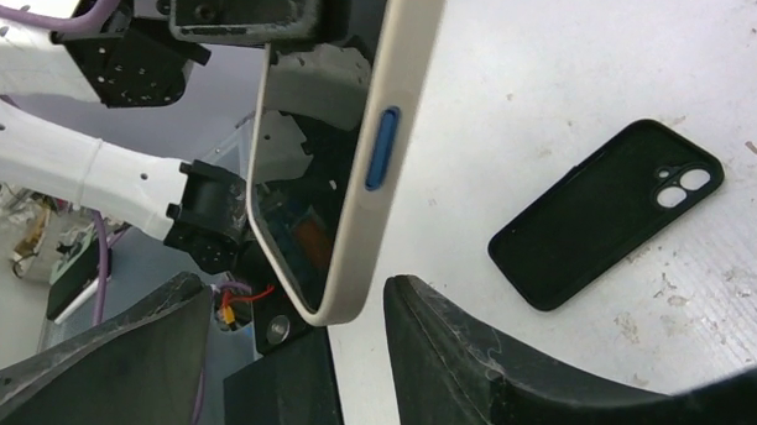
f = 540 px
1. What length does the black case near <595, 215> have? (in centimeters) Round it.
15
